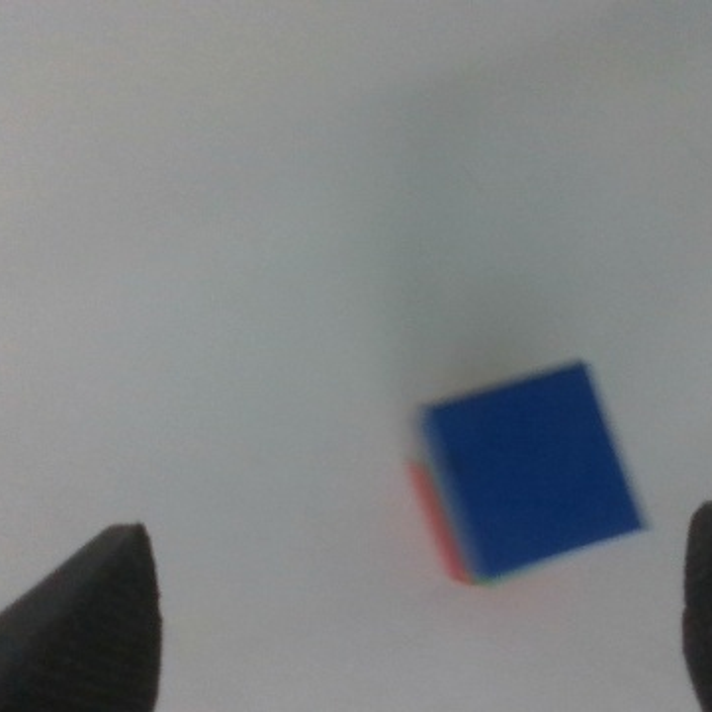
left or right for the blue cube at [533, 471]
right
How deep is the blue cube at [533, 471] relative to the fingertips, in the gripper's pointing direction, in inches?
about 5.4 inches
